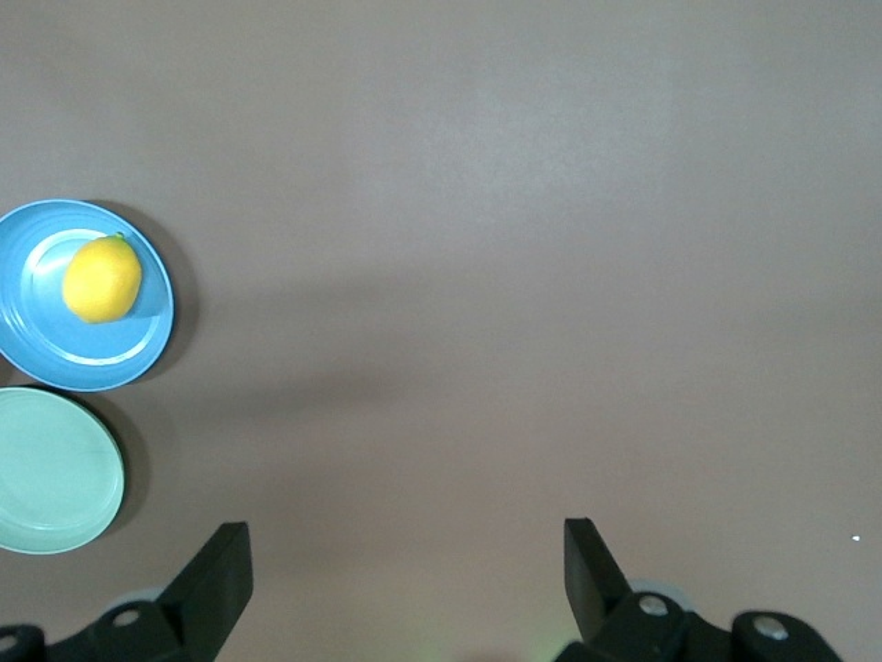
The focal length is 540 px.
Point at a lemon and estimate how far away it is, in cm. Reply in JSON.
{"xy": [102, 276], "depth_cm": 50.6}
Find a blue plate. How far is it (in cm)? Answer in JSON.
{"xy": [65, 352], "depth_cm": 57.0}
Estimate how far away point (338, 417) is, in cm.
60.5
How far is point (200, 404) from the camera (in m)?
0.598
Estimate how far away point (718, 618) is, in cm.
67.0
